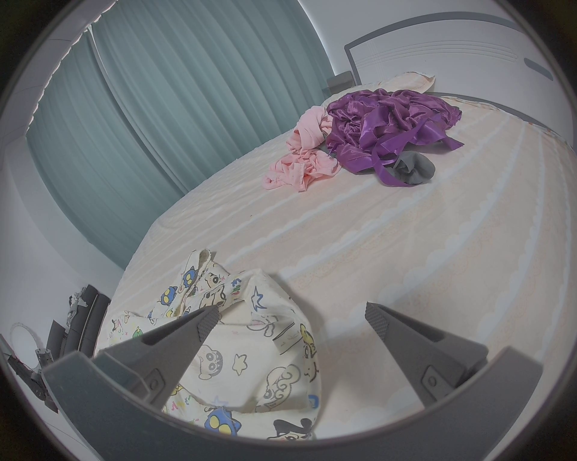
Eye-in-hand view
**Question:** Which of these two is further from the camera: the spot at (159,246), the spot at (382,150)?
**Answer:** the spot at (159,246)

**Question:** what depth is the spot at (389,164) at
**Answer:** about 20.5 centimetres

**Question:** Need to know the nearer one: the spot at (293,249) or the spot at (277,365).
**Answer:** the spot at (277,365)

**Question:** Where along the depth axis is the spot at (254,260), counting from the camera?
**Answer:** about 21.9 centimetres

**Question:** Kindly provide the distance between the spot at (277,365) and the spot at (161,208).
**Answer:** about 177.8 centimetres

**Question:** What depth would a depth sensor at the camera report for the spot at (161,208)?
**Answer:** about 130.2 centimetres

